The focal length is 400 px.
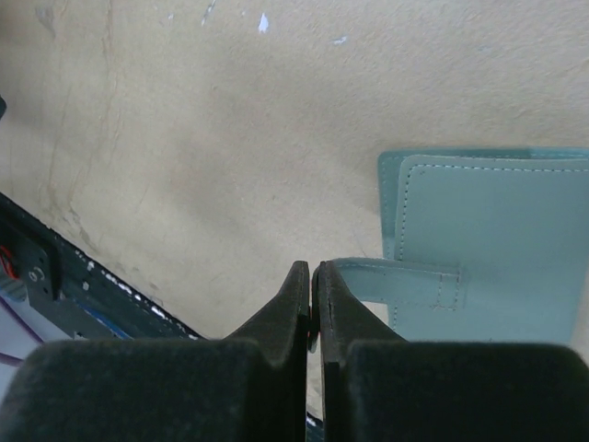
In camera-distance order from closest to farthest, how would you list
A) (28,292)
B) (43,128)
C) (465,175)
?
(465,175)
(43,128)
(28,292)

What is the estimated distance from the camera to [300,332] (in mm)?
84

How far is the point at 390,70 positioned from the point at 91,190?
0.777ft

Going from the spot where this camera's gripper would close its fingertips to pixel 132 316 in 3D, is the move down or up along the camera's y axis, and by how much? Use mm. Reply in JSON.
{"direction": "down", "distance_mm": 64}

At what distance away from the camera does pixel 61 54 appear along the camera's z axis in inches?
9.89

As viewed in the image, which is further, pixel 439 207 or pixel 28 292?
pixel 28 292

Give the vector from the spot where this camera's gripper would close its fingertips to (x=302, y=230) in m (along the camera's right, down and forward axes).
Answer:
(-0.003, -0.012, 0.066)

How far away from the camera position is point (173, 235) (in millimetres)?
275

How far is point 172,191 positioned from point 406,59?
16.3 cm

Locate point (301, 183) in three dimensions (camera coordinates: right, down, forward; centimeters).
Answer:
(0.4, -1.9, 20.3)

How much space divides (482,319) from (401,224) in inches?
2.30

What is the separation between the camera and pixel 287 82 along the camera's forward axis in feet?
0.598

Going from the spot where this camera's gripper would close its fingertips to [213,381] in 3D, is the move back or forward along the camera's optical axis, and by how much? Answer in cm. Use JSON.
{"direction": "back", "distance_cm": 11.7}

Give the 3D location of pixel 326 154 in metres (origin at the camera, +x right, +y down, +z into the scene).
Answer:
(0.015, -0.031, 0.188)

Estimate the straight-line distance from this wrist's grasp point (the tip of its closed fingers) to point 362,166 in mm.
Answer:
58

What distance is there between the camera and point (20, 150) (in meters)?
0.324

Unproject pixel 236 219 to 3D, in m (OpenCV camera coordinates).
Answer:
(-0.033, -0.001, 0.238)

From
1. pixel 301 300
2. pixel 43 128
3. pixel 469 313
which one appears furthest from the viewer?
pixel 43 128

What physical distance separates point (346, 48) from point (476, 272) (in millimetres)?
107

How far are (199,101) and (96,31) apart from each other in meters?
0.075

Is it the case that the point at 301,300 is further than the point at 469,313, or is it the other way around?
the point at 469,313

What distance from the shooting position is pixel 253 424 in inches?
1.46

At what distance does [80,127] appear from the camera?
273 millimetres

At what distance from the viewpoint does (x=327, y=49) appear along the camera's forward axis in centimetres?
16.7

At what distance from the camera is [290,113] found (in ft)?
0.619

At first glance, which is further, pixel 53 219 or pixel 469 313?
pixel 53 219

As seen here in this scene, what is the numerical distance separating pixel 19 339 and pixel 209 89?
0.451m
